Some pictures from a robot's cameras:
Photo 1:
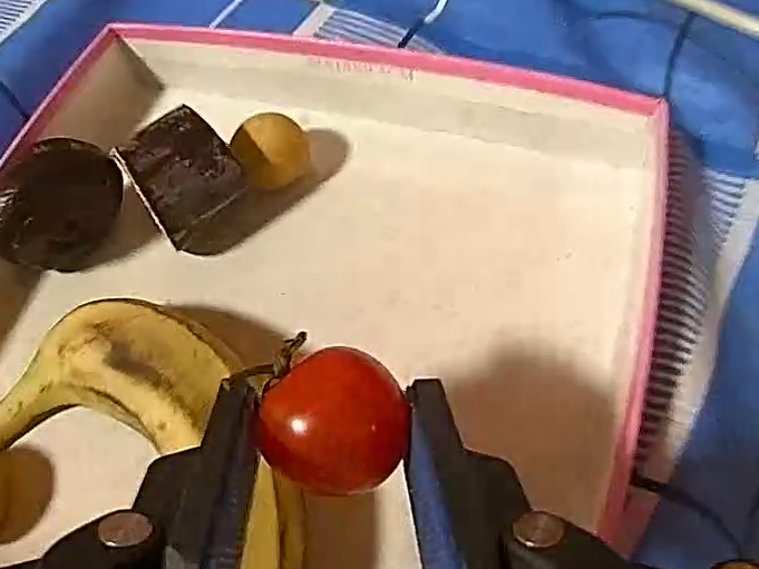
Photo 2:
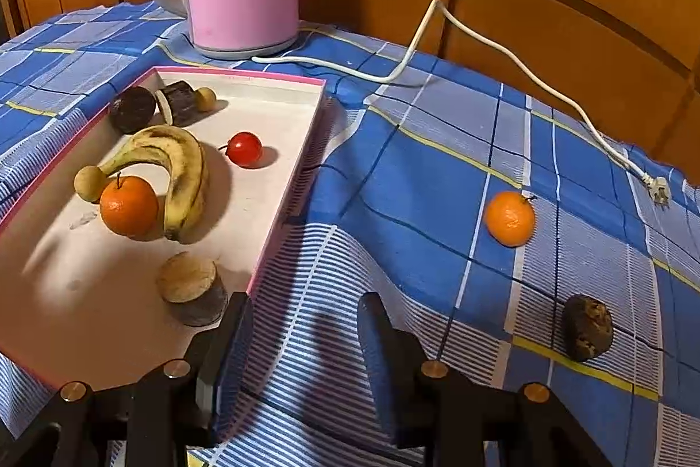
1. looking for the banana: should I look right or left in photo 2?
left
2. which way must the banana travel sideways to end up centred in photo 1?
right
